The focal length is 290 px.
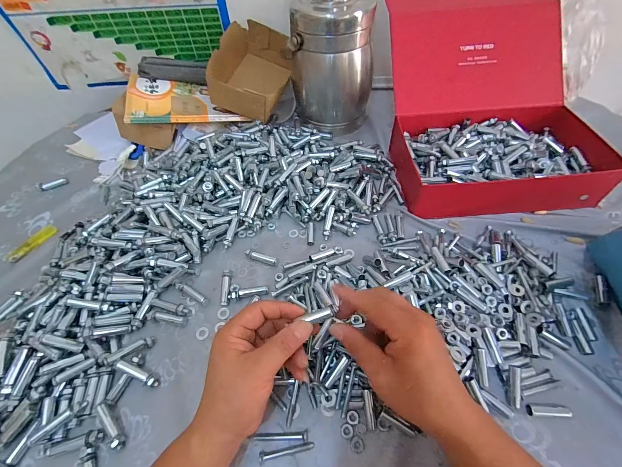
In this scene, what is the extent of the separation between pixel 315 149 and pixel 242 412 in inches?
17.67

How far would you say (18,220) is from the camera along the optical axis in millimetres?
519

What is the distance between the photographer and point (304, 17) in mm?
484

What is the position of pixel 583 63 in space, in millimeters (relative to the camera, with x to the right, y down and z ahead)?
(526, -327, 560)

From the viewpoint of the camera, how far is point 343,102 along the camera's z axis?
586 mm

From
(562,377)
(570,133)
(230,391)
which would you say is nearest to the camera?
(230,391)

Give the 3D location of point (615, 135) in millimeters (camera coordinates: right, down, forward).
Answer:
(599, -193, 572)

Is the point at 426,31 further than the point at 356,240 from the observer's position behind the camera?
Yes

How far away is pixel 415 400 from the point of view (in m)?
0.23

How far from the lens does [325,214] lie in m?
0.47

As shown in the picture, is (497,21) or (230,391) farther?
(497,21)

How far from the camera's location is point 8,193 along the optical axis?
56.4cm

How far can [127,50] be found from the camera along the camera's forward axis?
68.0cm

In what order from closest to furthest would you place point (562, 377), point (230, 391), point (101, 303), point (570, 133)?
point (230, 391)
point (562, 377)
point (101, 303)
point (570, 133)

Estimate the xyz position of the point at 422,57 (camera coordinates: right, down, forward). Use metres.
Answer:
(0.199, -0.313, 0.517)

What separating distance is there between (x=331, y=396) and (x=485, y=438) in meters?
0.15

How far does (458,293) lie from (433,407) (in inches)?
6.62

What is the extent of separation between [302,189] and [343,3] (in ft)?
1.01

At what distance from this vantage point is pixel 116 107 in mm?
588

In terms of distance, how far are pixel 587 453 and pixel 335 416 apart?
0.25m

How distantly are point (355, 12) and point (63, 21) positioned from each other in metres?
0.62

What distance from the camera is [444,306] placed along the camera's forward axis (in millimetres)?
355

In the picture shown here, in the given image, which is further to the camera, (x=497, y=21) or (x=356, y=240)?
(x=497, y=21)
